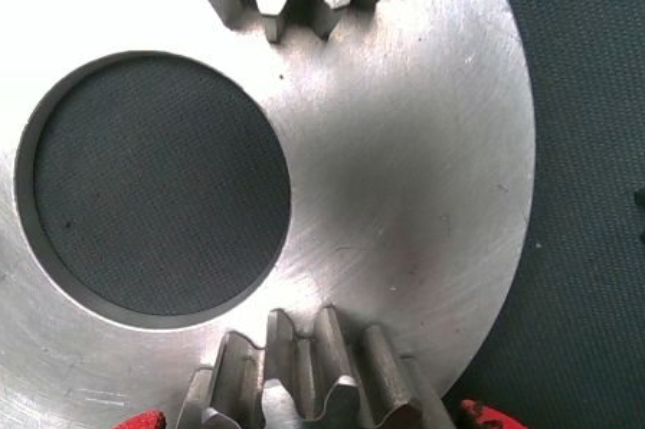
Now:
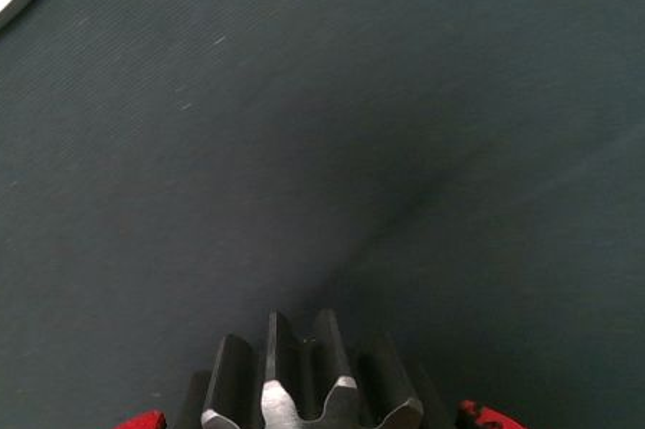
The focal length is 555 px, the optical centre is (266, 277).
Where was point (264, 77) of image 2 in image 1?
out of view
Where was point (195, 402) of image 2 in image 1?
on the gripper
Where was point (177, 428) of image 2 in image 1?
on the gripper
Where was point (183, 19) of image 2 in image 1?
out of view
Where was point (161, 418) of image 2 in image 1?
on the gripper
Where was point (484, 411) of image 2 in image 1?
on the gripper
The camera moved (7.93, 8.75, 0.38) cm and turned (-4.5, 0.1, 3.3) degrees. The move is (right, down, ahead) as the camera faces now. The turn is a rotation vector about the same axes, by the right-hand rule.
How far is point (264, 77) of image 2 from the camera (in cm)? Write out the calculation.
Same point in image 1: out of view, so can't triangulate
Depth ~ 12.5 cm
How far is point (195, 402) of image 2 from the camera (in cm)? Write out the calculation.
Same point in image 1: it moves with the camera, so can't triangulate
Depth ~ 9.2 cm
